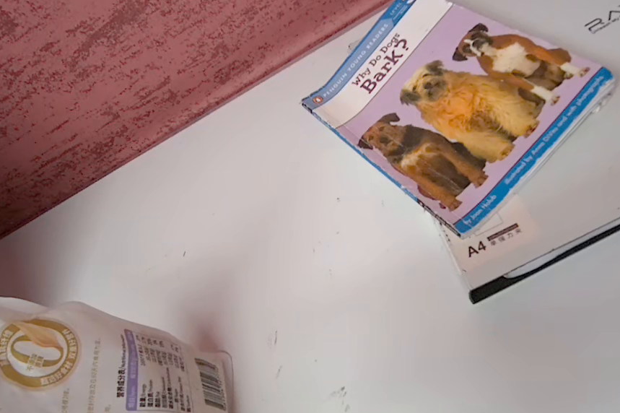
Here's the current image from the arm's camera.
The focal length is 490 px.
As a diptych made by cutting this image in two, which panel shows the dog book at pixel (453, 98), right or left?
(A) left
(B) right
B

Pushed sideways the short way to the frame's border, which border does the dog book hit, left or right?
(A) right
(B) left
A

